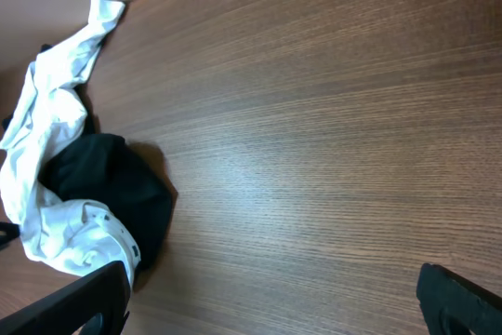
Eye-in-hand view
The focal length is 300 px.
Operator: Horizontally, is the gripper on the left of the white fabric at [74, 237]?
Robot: No.
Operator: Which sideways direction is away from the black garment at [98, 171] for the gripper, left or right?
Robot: Right.
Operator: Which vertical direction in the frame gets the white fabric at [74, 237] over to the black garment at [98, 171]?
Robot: Up.
